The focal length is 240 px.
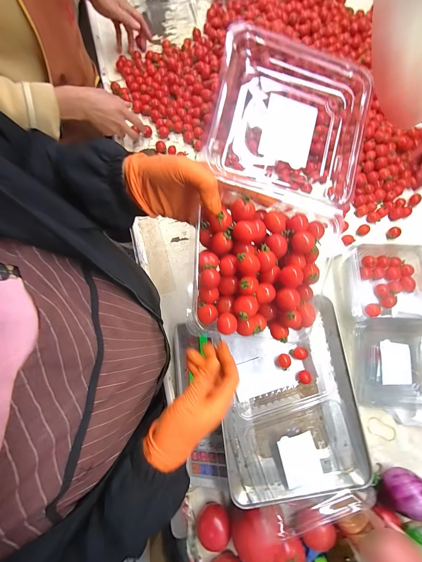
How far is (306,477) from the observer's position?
1.151 ft

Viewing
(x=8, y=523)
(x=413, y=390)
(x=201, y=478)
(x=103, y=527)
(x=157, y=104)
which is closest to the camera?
(x=8, y=523)

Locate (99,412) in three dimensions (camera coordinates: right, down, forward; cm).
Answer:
(-9.9, 12.0, 20.4)

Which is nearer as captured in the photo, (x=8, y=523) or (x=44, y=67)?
(x=8, y=523)

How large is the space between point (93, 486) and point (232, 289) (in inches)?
9.16

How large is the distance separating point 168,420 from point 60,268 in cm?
17.3

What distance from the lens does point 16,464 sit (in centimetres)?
14.4

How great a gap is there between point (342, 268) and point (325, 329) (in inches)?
8.30

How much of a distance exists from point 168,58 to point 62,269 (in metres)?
0.776

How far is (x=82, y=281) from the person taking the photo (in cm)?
21.3

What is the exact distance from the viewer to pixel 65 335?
17.8 cm

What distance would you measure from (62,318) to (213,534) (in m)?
0.471

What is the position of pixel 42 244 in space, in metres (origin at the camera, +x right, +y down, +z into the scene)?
(-0.124, -0.024, 0.185)

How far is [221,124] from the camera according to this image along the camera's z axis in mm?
275

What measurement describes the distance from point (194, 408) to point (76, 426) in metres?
0.105

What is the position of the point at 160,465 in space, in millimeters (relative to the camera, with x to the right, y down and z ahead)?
(-50, 188, 221)

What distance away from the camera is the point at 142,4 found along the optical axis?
2.595 feet

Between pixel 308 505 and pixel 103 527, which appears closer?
pixel 103 527

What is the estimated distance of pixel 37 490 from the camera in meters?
0.153

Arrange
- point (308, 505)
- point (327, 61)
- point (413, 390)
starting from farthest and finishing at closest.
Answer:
point (413, 390), point (308, 505), point (327, 61)

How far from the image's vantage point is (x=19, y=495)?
5.70 inches

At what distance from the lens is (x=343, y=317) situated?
532 mm

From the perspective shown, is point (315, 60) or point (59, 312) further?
point (315, 60)
